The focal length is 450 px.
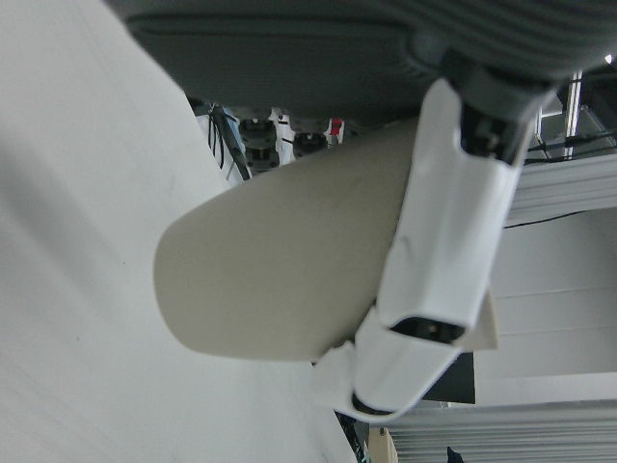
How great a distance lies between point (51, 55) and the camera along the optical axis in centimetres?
34.5

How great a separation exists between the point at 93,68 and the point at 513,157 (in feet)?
1.340

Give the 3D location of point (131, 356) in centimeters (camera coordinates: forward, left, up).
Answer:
(39.1, 15.7, -11.1)

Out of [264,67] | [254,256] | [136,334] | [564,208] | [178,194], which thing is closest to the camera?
[264,67]

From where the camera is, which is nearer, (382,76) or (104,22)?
(382,76)

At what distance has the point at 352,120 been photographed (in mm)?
106

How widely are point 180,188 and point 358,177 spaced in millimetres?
430

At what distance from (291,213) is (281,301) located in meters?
0.023

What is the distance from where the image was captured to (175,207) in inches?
19.38

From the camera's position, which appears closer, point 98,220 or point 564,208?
point 98,220

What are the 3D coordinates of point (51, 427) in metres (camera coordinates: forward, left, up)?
(0.303, 0.176, -0.135)

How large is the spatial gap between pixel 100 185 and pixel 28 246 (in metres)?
0.092

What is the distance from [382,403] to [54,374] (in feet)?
0.963

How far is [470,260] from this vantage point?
0.080 meters

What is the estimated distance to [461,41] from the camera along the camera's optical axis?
0.208 ft

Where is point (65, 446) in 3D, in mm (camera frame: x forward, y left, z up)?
(311, 172, -152)

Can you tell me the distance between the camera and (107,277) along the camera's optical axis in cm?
37.4

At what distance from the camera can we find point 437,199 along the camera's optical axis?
0.256 feet

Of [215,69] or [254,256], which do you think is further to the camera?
[254,256]

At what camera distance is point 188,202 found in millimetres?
519

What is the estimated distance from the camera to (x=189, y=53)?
0.081 meters

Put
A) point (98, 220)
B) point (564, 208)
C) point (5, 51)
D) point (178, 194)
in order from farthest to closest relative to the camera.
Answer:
point (564, 208) > point (178, 194) > point (98, 220) > point (5, 51)
